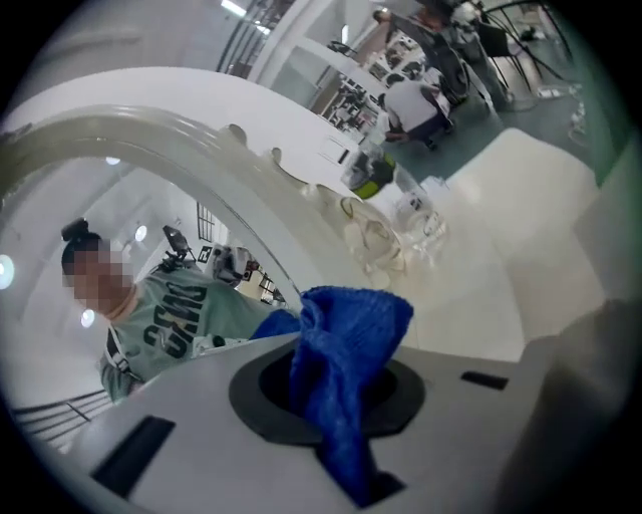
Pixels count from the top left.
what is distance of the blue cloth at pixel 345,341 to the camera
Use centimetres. 6.9 cm.
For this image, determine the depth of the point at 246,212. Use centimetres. 12.2 cm.
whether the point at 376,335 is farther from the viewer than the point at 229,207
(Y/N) N.
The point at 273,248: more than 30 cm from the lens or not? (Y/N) N.
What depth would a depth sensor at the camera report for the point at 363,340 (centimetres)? 6.6 cm.
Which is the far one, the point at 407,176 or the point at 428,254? The point at 428,254.
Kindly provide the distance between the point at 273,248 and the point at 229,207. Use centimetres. 5.9 cm.
